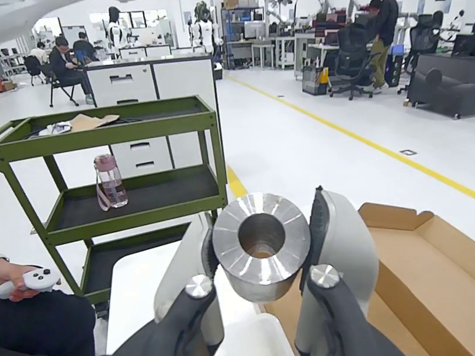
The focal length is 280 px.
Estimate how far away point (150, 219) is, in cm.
102.0
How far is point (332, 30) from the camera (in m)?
4.080
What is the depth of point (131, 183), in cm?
123.2
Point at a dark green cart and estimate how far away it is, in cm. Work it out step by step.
Location: (81, 210)
Edge pixels: (35, 228), (200, 98)
Size in the image = sqrt((200 - 35)**2 + (228 - 98)**2) = 210 px
Actual size ~ 73.2 cm
Distance = focal length * actual size / size in the image = 280 * 73.2 / 210 = 97.6 cm
